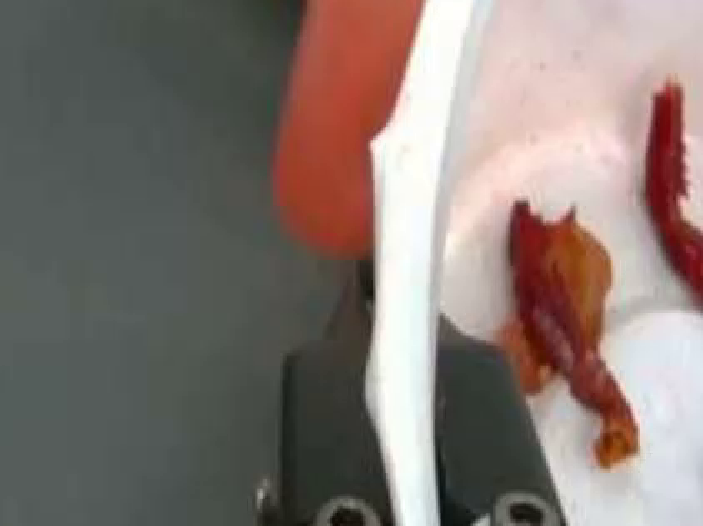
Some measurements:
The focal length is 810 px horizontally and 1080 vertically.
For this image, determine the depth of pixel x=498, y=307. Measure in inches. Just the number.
7.6
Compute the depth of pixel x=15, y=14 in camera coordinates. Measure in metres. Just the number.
0.383
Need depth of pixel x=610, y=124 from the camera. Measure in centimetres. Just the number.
21.0
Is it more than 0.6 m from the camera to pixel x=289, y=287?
no
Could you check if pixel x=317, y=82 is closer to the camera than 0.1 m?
no
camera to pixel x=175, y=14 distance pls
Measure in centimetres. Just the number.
41.9
